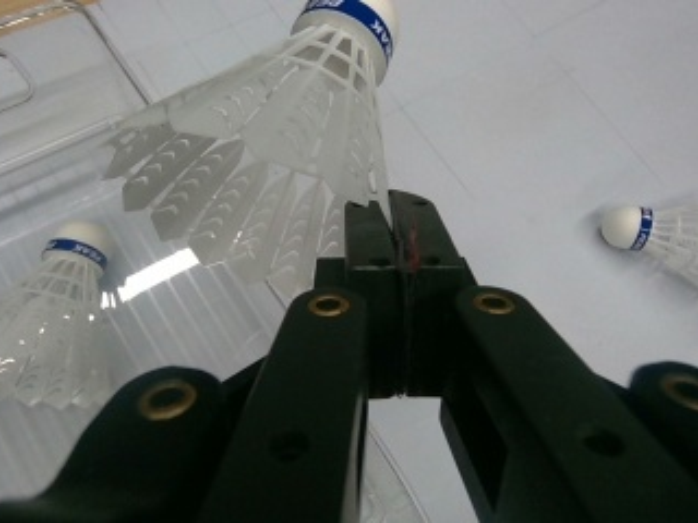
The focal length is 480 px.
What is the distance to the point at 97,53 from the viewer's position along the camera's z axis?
0.901 feet

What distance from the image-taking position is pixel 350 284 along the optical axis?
0.289 feet

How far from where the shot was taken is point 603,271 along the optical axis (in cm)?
27.7

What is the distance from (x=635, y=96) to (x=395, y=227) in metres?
0.308

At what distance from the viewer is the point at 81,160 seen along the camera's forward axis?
0.254 metres

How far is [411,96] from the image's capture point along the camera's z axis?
29.6cm

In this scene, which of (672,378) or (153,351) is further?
(153,351)

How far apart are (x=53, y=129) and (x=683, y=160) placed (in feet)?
1.276

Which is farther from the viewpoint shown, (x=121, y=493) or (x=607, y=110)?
(x=607, y=110)

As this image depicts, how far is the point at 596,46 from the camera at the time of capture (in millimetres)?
333

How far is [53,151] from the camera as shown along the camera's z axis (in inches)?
9.97

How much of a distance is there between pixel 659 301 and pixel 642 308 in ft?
0.044

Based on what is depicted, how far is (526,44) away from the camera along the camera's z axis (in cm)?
32.3

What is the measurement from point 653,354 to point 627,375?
2.3 cm

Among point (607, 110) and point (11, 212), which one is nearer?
point (11, 212)

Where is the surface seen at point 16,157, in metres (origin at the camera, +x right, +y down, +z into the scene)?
(-0.173, -0.054, 0.249)

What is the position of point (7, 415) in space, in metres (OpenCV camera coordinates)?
(-0.152, 0.068, 0.212)
